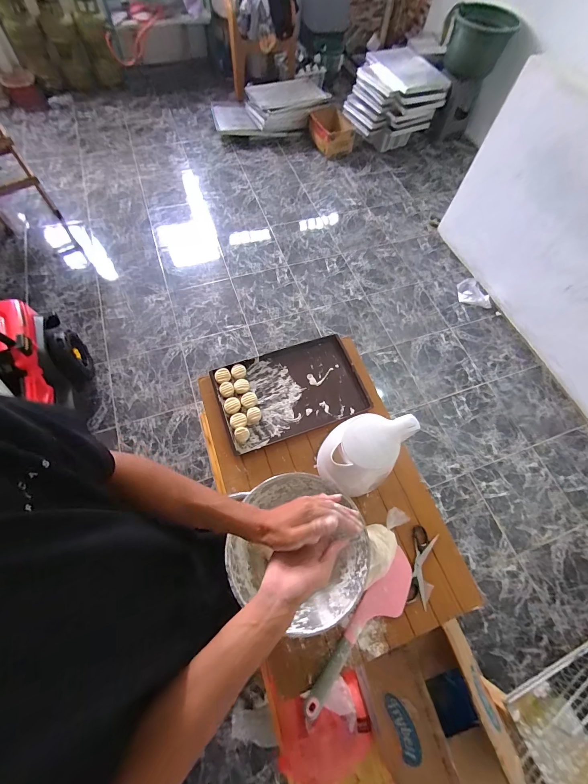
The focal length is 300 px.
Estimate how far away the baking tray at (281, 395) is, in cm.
79.1
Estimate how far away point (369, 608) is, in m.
0.569
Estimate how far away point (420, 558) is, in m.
0.644
